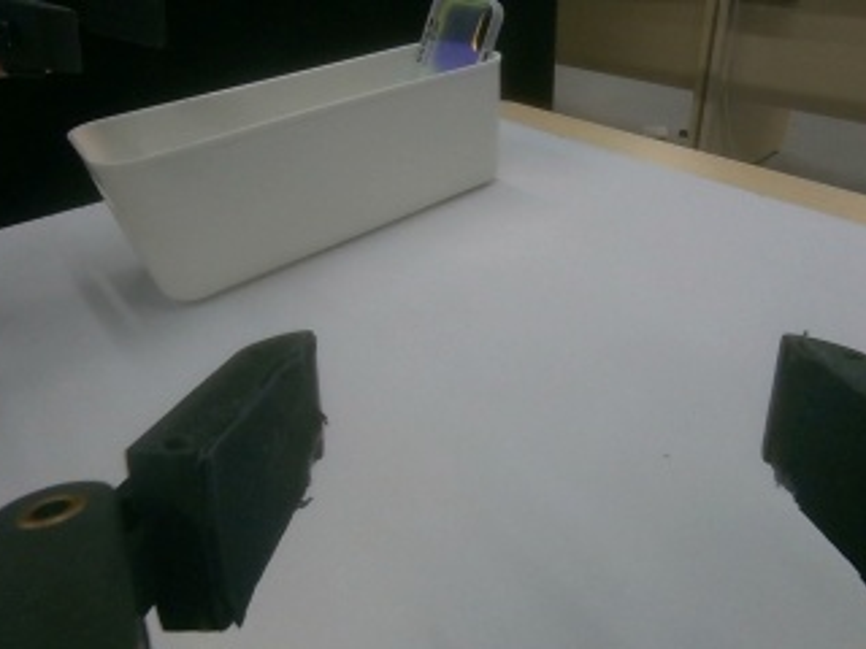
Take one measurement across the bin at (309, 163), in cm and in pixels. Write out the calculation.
Actual size ~ 25.8 cm
Opposite edges: (118, 220), (498, 86)
Size in pixels = sqrt((498 - 118)**2 + (220 - 86)**2) = 403 px
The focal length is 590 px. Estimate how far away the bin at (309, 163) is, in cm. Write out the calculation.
Distance from the camera = focal length * actual size / size in pixels = 590 * 25.8 / 403 = 37.8 cm
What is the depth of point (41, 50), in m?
0.24
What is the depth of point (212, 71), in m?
0.77
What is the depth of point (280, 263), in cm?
37.2
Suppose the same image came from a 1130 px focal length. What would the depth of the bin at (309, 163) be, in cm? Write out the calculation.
Distance from the camera = focal length * actual size / size in pixels = 1130 * 25.8 / 403 = 72.3 cm
